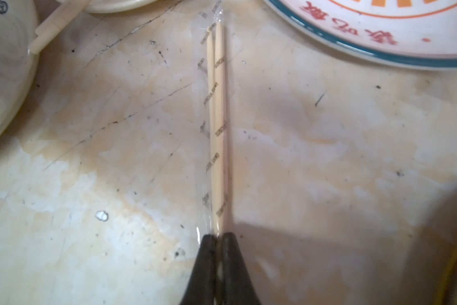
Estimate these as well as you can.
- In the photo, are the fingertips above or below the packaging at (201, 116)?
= below
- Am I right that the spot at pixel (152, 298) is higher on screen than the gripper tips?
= no
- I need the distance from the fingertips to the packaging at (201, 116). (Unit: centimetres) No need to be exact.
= 7
